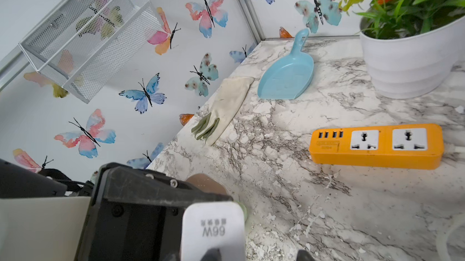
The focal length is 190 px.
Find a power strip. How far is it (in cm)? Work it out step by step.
Position in the image: (395, 146)
Edges: (376, 126), (376, 166)
Size in pixels = 166 − 126 = 40 px
Real size ≈ 5.5 cm
Distance from the camera = focal length × real size ÷ size in pixels = 190 × 5.5 ÷ 40 = 26.1 cm
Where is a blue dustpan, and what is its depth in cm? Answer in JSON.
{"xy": [285, 80], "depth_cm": 49.5}
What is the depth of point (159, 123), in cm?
69.2
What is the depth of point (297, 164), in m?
0.35
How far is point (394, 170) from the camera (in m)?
0.26
